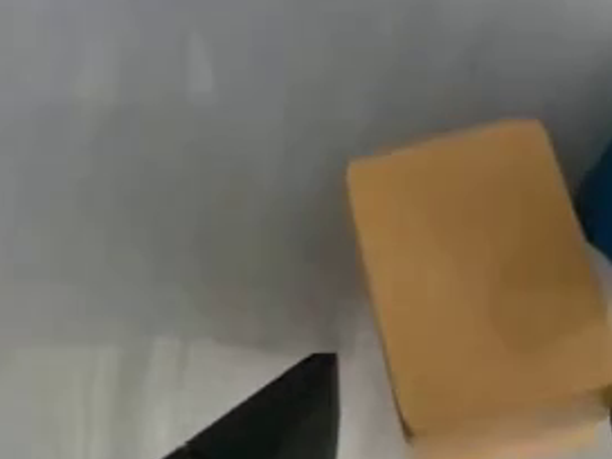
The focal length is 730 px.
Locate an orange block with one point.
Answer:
(482,295)

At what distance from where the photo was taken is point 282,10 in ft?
0.35

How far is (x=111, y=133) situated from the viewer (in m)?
0.11

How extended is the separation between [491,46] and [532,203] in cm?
3.1

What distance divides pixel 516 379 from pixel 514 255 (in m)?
0.01

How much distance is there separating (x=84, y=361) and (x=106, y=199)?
0.03m

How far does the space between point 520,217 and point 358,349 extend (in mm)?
43

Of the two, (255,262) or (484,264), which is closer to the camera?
(484,264)

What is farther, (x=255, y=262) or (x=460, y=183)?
(x=255, y=262)

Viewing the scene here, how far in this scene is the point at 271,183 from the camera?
114 millimetres

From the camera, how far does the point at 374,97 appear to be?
0.11 metres

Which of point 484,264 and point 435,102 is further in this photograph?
point 435,102

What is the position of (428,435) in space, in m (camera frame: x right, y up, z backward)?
(0.014, -0.024, -0.083)

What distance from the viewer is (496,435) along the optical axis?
0.09m

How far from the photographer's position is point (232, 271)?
0.12 meters

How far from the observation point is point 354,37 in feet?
0.35

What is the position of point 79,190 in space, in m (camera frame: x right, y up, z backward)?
(-0.033, 0.006, -0.116)

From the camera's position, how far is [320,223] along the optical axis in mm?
115
